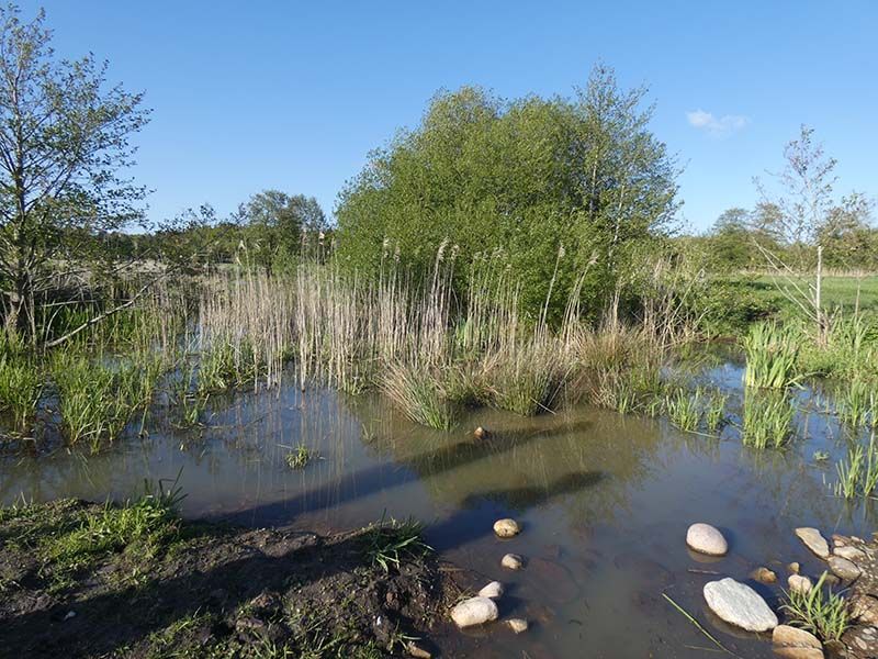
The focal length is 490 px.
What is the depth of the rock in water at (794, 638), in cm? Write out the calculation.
Edges: (771, 637), (820, 641)
Physical size ≈ 26.2 cm
Size in pixels = √((820 − 771)² + (641 − 637)²) = 49 px
Distance from the camera = focal length × physical size ÷ size in pixels = 490 × 26.2 ÷ 49 = 262.0 cm
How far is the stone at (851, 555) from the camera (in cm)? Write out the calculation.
Edges: (834, 548), (864, 558)
Physical size ≈ 21.8 cm
Size in pixels = √((864 − 834)² + (558 − 548)²) = 32 px
Distance from the camera = focal length × physical size ÷ size in pixels = 490 × 21.8 ÷ 32 = 333.8 cm
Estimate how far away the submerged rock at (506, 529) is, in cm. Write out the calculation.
Edges: (492, 528), (521, 528)
Physical size ≈ 21.4 cm
Size in pixels = 521 − 492 = 29 px
Distance from the camera = focal length × physical size ÷ size in pixels = 490 × 21.4 ÷ 29 = 361.6 cm
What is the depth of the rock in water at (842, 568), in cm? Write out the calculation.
Edges: (827, 559), (858, 577)
Physical size ≈ 23.9 cm
Size in pixels = √((858 − 827)² + (577 − 559)²) = 36 px
Distance from the camera = focal length × physical size ÷ size in pixels = 490 × 23.9 ÷ 36 = 325.3 cm
